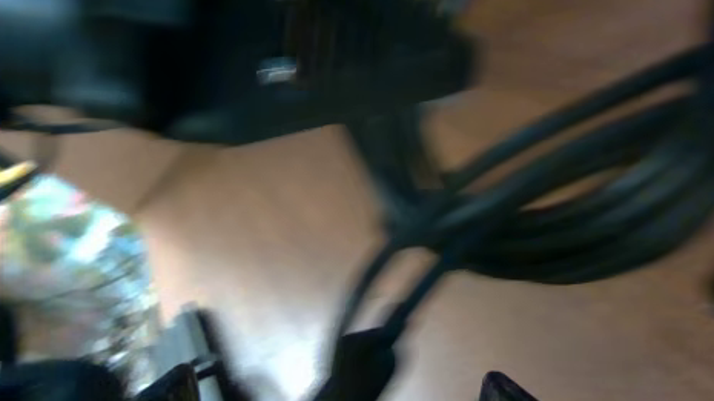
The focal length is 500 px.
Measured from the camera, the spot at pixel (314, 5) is 5.2 in away.
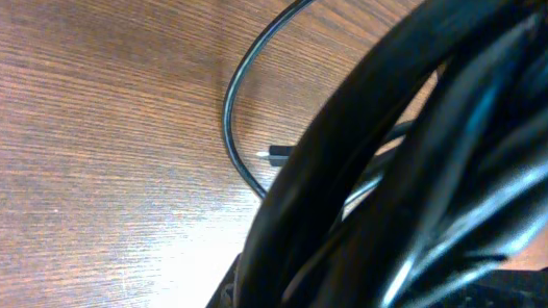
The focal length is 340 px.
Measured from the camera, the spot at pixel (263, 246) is 2.6 in away.
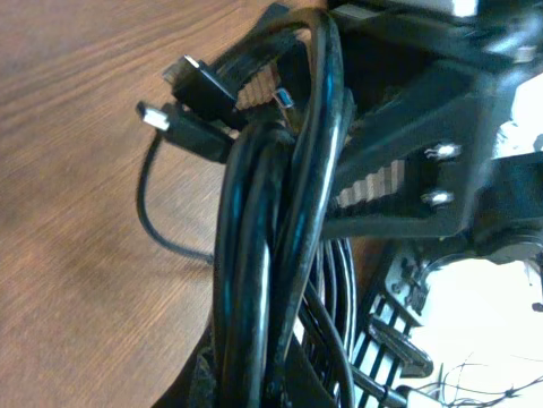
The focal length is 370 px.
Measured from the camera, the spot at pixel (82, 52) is 12.4 in away.
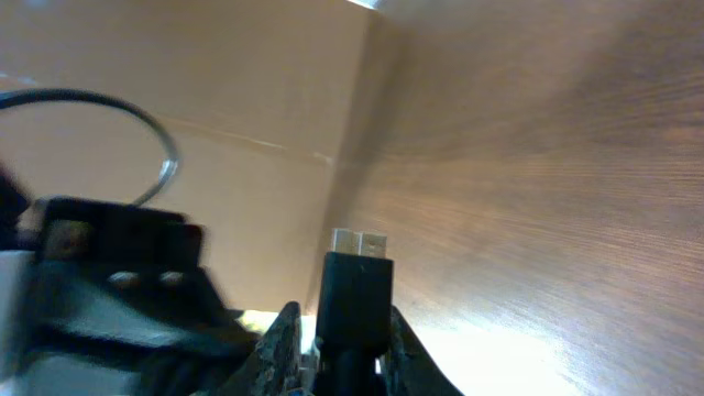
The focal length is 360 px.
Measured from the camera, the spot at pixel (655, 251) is 8.0 in away.
